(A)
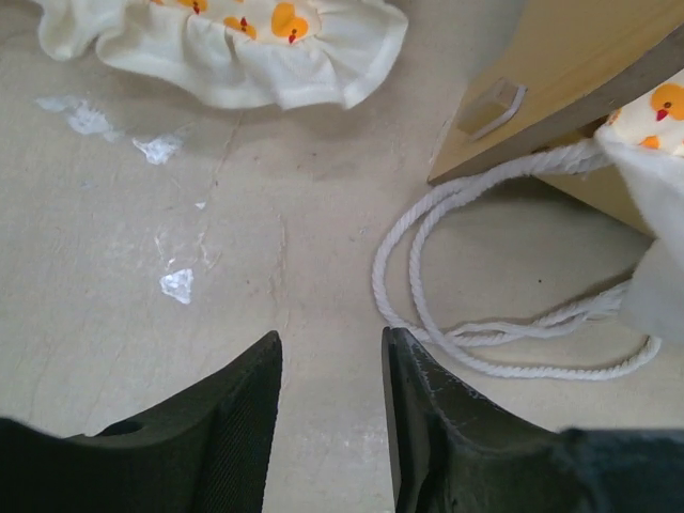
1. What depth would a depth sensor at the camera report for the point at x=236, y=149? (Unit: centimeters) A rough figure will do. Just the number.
24
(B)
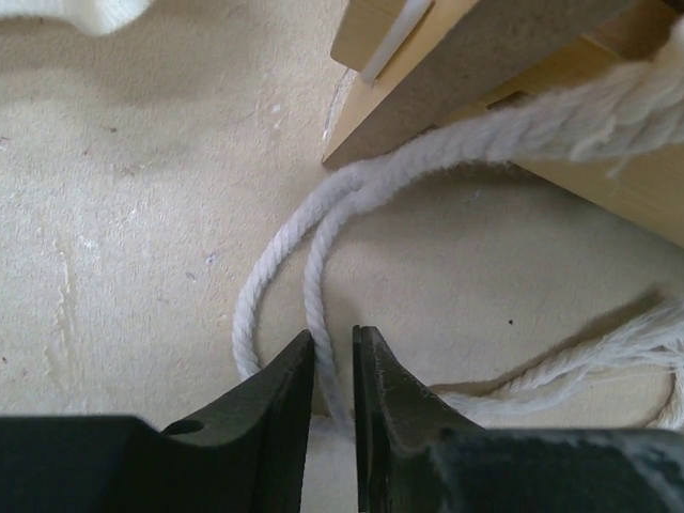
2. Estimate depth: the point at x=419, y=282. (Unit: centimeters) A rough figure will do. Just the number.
16
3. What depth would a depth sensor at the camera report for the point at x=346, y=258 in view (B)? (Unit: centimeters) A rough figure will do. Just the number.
15
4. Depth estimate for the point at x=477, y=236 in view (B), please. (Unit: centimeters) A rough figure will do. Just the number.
16
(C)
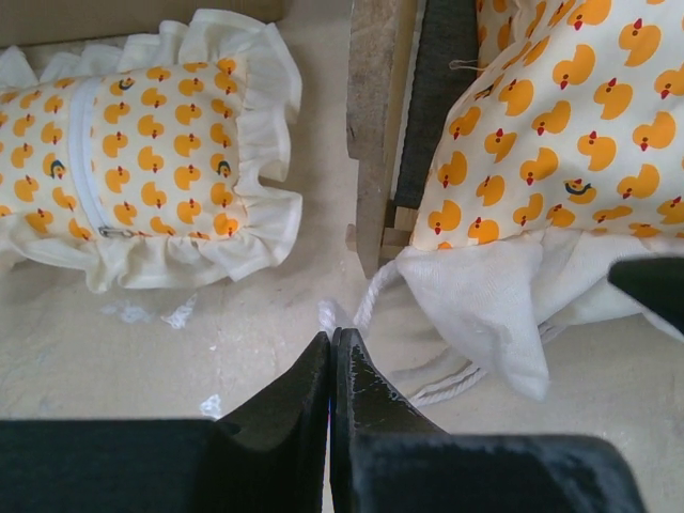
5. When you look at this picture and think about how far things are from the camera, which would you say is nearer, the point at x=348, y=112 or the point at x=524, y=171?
point at x=348, y=112
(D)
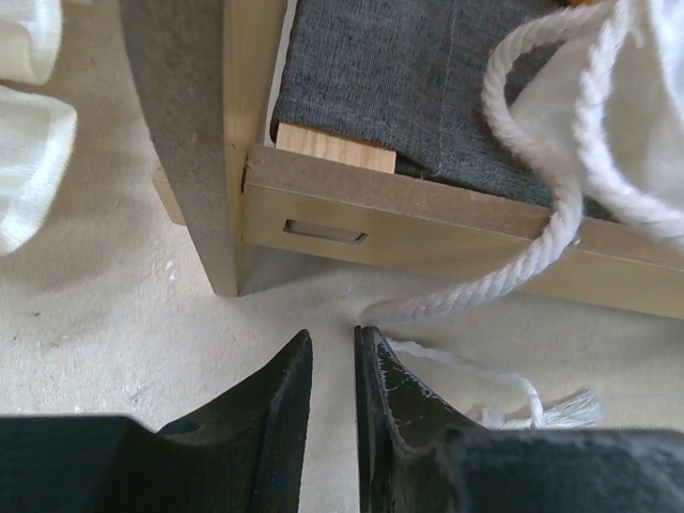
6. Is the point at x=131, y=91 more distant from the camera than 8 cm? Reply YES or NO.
YES
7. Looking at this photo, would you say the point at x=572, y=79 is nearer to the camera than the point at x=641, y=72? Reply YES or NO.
NO
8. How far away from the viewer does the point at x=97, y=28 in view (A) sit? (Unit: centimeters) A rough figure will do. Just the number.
18
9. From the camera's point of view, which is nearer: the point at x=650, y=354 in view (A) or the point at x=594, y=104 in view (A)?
point at x=594, y=104 in view (A)
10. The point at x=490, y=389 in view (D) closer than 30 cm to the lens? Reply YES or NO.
YES
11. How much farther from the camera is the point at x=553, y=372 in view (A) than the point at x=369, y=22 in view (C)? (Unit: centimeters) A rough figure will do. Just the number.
17
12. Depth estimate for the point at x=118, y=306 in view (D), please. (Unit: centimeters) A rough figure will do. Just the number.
18
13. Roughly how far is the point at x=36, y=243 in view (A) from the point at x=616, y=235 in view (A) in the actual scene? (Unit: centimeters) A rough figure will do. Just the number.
31
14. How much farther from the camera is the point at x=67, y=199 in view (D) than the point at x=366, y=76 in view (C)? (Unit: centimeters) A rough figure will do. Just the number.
9
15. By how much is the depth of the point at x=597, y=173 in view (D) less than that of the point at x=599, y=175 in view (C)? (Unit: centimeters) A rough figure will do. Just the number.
9
